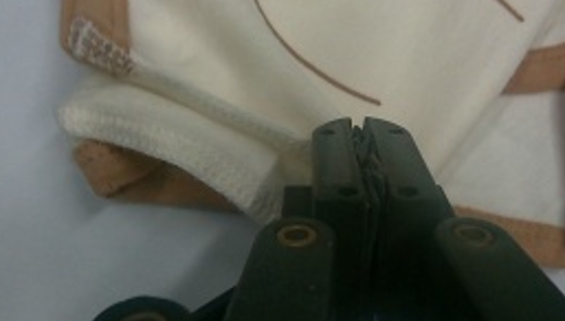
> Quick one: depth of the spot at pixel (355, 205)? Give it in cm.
7.8
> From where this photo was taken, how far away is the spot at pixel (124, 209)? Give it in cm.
11.3
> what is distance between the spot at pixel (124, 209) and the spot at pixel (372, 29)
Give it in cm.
7.6
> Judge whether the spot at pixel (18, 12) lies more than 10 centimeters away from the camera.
Yes
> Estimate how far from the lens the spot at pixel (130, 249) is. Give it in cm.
11.1
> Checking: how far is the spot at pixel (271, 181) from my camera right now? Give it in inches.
3.7
